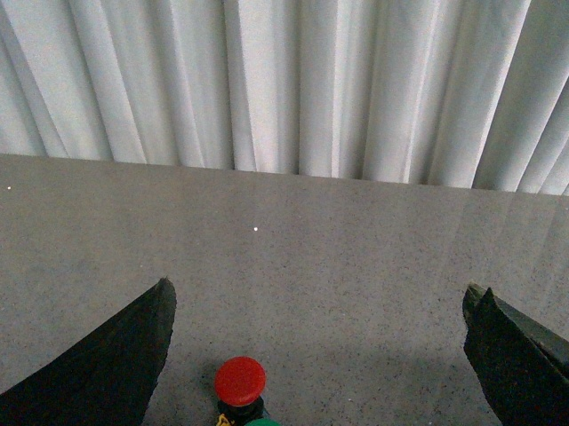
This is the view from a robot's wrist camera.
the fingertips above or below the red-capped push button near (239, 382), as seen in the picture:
above
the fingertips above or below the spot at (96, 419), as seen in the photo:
above
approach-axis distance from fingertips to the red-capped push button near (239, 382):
9 centimetres
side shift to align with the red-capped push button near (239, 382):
4 centimetres left
